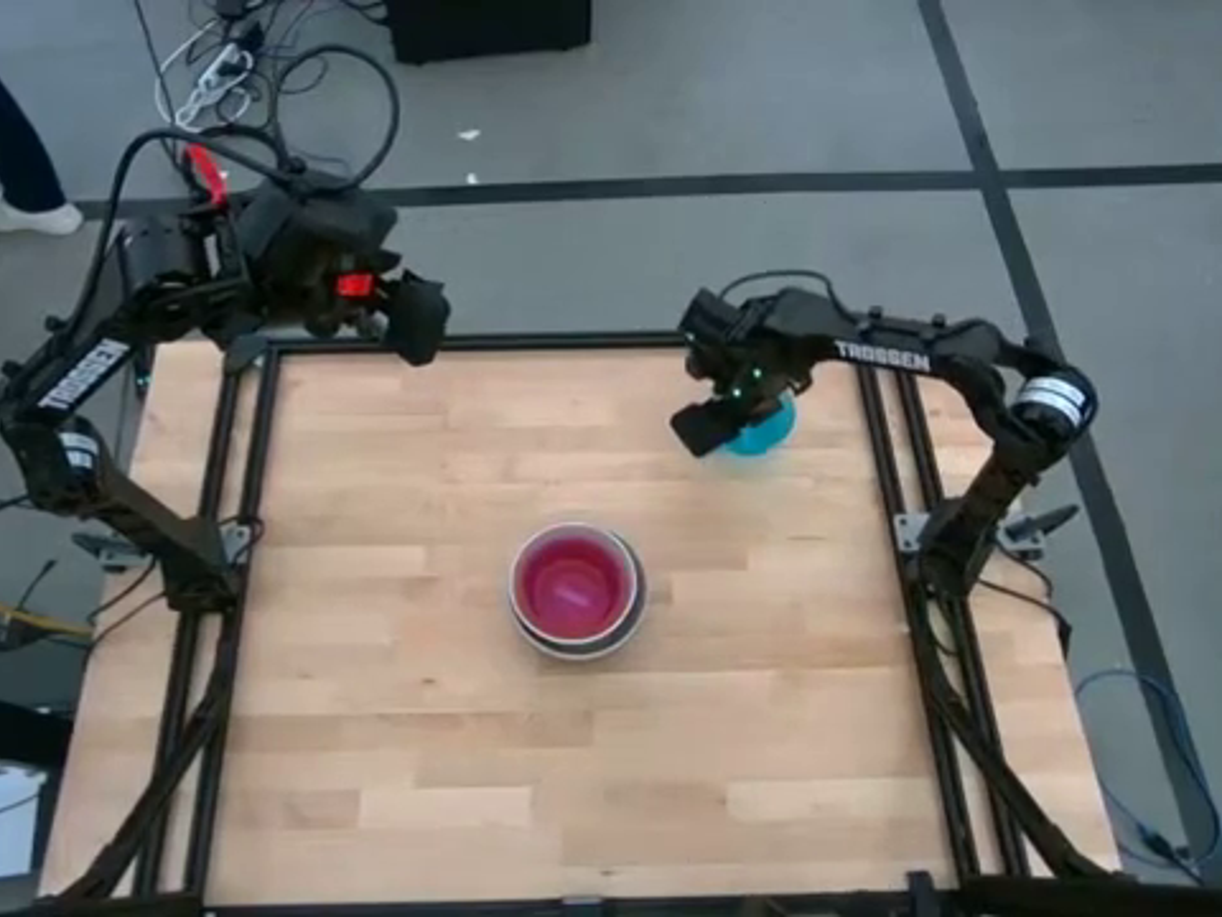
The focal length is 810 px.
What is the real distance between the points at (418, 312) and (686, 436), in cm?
42.4
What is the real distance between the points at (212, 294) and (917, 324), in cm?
59.6
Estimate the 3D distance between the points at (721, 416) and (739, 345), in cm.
14.4
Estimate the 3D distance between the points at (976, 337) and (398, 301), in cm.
49.6
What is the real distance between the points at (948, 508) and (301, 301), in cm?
72.9
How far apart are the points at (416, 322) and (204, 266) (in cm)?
15.9
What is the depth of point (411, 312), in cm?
64.6
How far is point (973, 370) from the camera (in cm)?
69.8
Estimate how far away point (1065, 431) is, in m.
0.685
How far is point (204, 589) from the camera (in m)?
0.924
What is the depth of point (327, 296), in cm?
62.8
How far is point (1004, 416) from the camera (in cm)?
69.4
